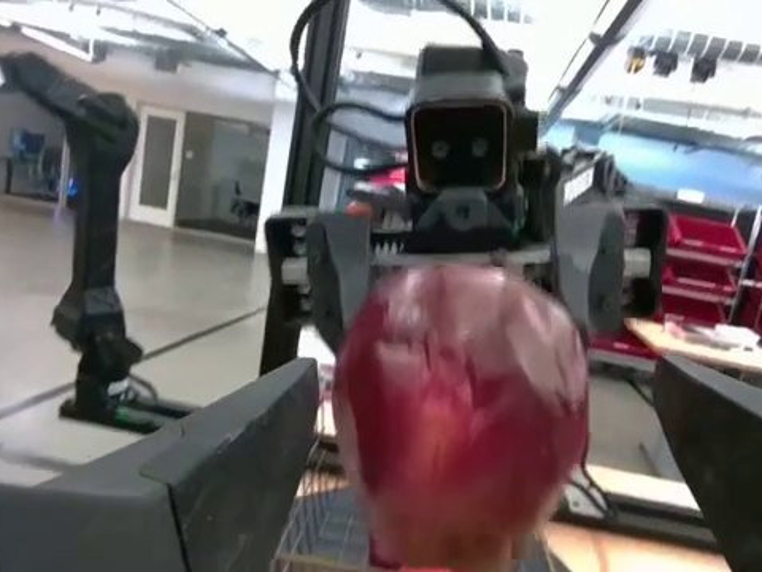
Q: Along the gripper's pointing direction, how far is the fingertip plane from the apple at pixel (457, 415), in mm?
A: 11 millimetres
